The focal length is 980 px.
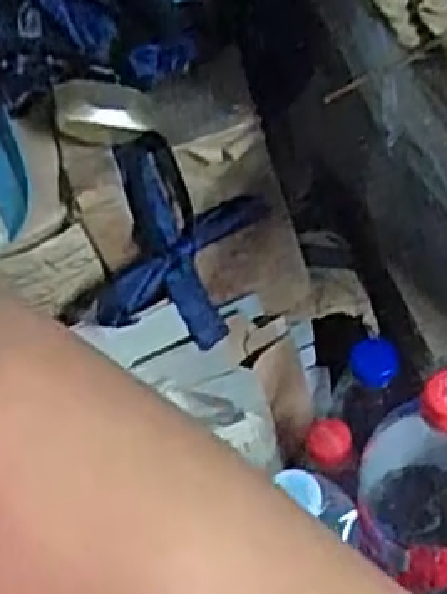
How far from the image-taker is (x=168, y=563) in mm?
226

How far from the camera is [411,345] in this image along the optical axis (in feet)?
2.098

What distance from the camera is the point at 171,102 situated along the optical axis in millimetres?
563

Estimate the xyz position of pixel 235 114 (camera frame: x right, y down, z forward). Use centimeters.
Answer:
(0.7, -9.3, 53.4)

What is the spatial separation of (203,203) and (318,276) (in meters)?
0.125

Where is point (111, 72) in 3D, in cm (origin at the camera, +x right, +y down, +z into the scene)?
(-6.0, -12.0, 57.0)

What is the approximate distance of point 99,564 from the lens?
227 millimetres

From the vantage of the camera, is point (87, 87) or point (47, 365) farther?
point (87, 87)

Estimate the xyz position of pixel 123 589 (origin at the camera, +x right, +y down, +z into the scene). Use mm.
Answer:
(-24, 69, 225)

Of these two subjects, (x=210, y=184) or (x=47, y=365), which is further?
(x=210, y=184)

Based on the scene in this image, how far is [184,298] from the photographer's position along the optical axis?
576 millimetres

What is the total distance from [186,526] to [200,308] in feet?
1.155

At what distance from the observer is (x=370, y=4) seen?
45.6 cm

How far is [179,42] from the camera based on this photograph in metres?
0.565

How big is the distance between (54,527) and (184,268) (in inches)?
13.40

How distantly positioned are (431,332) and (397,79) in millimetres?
239

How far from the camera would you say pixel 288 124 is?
0.624m

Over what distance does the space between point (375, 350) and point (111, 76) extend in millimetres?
234

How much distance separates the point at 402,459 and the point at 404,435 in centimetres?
1.9

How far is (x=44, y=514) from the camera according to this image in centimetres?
23.0
